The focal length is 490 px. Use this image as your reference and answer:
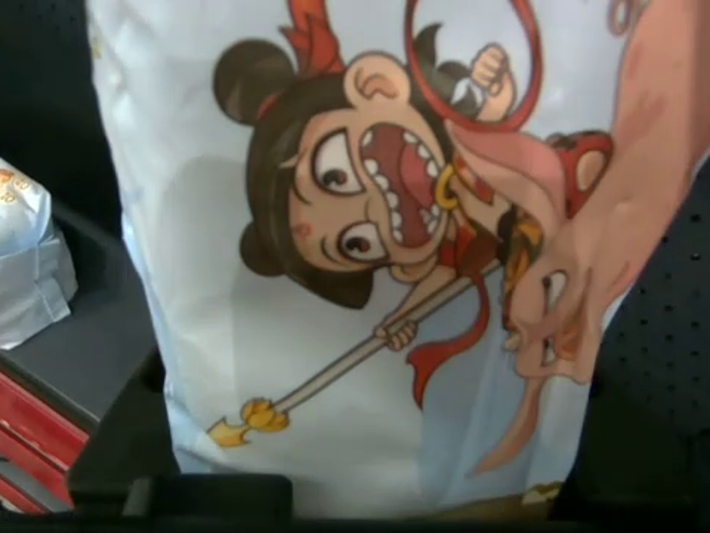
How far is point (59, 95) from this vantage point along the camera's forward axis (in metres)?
0.441

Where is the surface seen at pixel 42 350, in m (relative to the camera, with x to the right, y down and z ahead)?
(-0.223, 0.060, 0.327)

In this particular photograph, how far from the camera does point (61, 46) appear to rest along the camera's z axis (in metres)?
0.458

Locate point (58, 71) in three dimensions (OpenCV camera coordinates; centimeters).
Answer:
(-29.1, -19.1, 45.0)

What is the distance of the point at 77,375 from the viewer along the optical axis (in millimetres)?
326

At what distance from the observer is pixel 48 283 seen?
1.028 ft

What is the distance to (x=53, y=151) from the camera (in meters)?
0.414

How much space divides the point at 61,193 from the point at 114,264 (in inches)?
3.41

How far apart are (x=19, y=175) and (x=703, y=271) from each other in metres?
0.469

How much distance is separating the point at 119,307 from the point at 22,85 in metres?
0.253

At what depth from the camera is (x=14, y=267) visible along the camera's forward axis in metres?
0.284

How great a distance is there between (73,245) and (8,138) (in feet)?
0.420

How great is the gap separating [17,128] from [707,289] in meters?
0.581

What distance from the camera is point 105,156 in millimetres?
429

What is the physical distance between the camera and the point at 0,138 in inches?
15.90

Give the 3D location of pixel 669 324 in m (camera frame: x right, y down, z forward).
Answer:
(0.245, 0.046, 0.399)

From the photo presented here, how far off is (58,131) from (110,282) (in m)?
0.167

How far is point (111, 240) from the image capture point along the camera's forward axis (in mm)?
390
